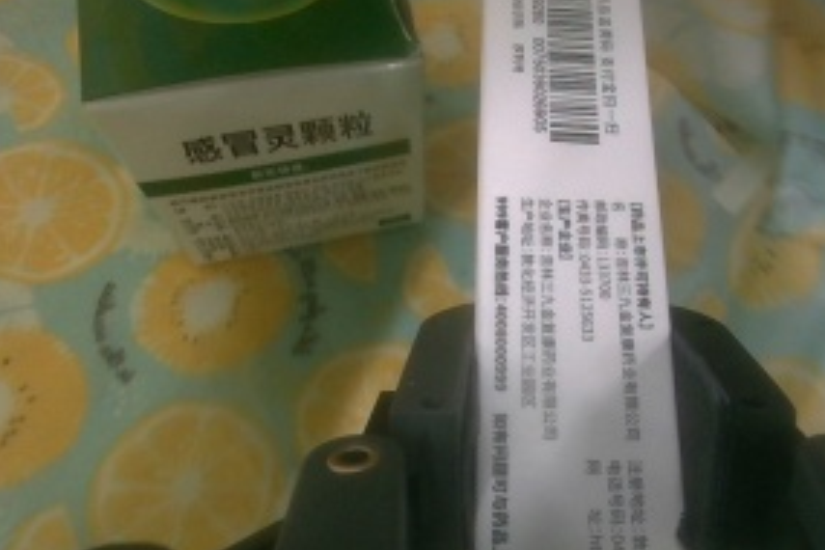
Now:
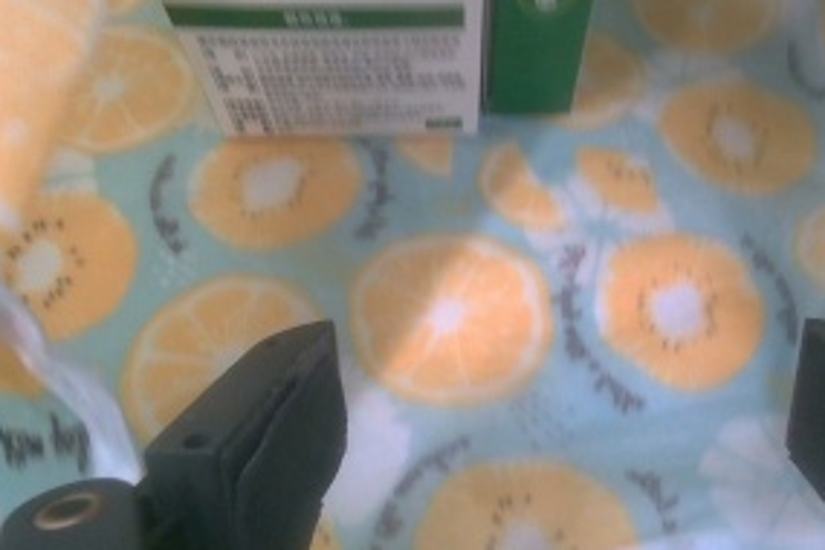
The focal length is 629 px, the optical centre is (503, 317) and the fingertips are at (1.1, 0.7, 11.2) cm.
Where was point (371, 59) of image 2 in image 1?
[330, 188]
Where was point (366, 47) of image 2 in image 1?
[324, 182]
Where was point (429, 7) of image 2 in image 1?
[379, 144]
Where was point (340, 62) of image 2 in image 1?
[301, 196]
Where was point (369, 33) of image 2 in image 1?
[327, 171]
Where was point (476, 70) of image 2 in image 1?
[420, 178]
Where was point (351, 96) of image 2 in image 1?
[312, 217]
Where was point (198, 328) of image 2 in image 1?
[154, 457]
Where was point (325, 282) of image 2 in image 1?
[269, 402]
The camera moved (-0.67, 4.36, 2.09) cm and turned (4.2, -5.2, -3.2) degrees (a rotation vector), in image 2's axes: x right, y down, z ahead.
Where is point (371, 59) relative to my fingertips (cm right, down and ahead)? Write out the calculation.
Same point in image 1: (330, 188)
Lens distortion: small
Corrected for the turn = (330, 188) rotated by (-4.2, 5.2, 3.2) degrees = (398, 230)
Parallax in y = 230 - 59 = 171 px
Pixels from centre = 230 - 317 = -87 px
Depth = (focal length * move down - pixels from centre * move ahead) / parallax = (629 * 4.36 - (-87) * 2.09) / 171 = (2742.44 - (-181.83)) / 171 = 2924.27 / 171 = 17.1 cm
Right of the camera = (x - centre x) * depth / focal length = (371 - 503) * 17.1 / 629 = -3.6 cm
Down from the camera = (y - centre y) * depth / focal length = (59 - 317) * 17.1 / 629 = -7.0 cm
Offset = (right, down, depth) - fingertips = (-3.6, -7.0, 17.1) - (1.1, 0.7, 11.2) = (-4.7, -7.7, 5.9) cm
Between the fingers? no
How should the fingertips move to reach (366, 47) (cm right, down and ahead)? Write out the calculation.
Same point in image 1: (324, 182)
Lens distortion: small
Corrected for the turn = (324, 182) rotated by (-4.2, 5.2, 3.2) degrees = (392, 224)
Parallax in y = 224 - 47 = 177 px
Pixels from centre = 224 - 317 = -93 px
Depth = (focal length * move down - pixels from centre * move ahead) / parallax = (629 * 4.36 - (-93) * 2.09) / 177 = (2742.44 - (-194.37)) / 177 = 2936.81 / 177 = 16.6 cm
Right of the camera = (x - centre x) * depth / focal length = (366 - 503) * 16.6 / 629 = -3.6 cm
Down from the camera = (y - centre y) * depth / focal length = (47 - 317) * 16.6 / 629 = -7.1 cm
Offset = (right, down, depth) - fingertips = (-3.6, -7.1, 16.6) - (1.1, 0.7, 11.2) = (-4.7, -7.8, 5.4) cm
Between the fingers? no
